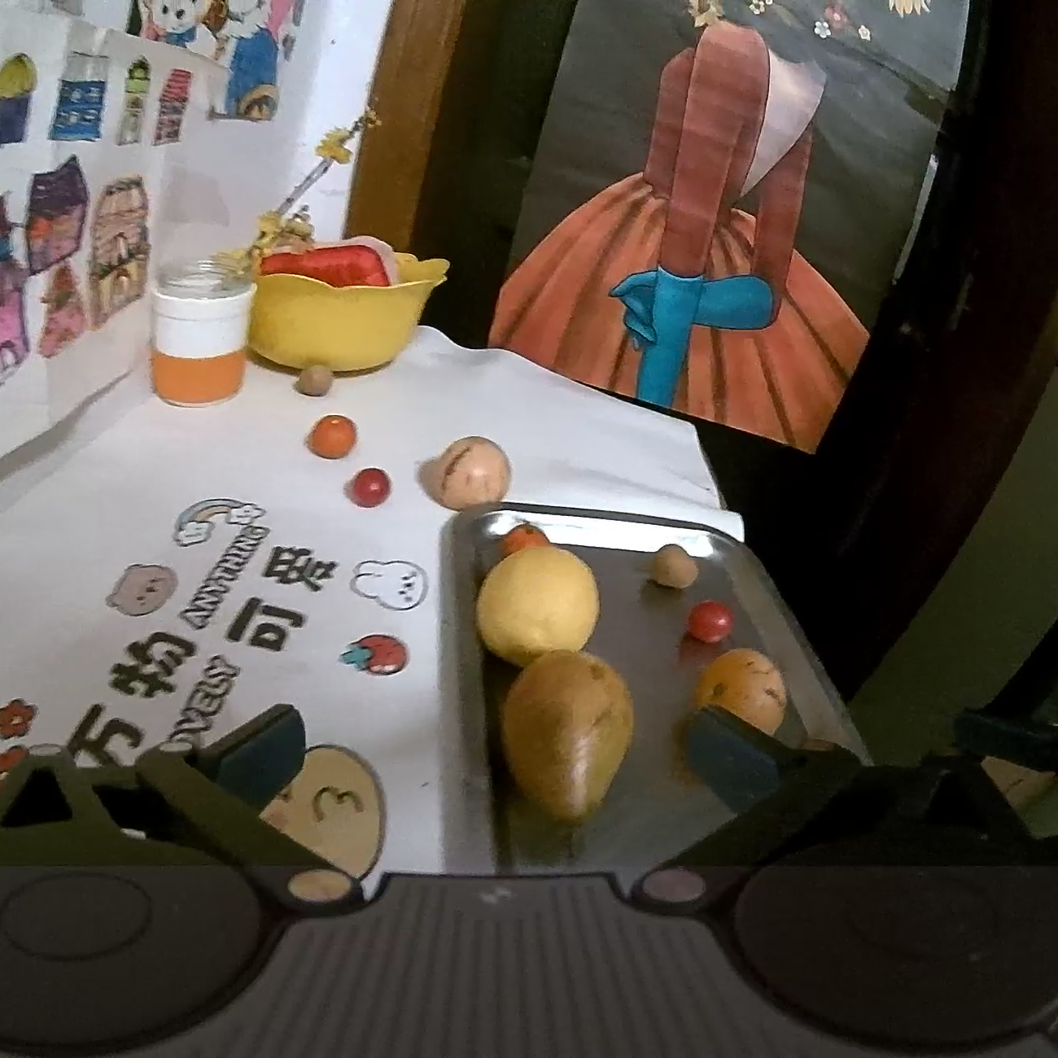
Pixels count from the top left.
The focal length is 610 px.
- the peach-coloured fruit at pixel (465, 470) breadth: 1.9 in
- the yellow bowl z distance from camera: 18.0 in
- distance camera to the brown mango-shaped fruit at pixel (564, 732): 8.3 in
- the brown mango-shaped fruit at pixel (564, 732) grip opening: 2.0 in
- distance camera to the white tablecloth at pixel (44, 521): 11.1 in
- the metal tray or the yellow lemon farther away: the metal tray
